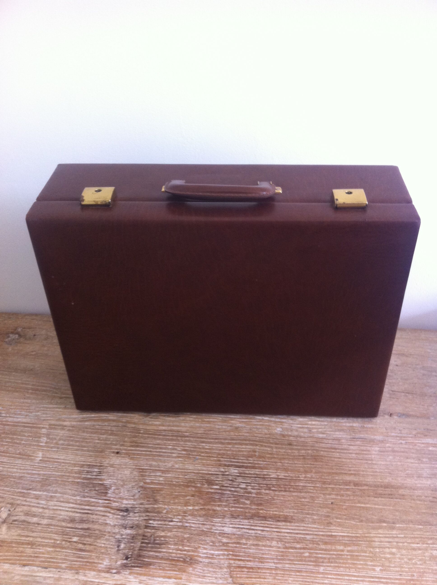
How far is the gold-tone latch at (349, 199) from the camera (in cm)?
69.6
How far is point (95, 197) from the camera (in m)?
0.710
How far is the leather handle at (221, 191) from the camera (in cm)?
70.5
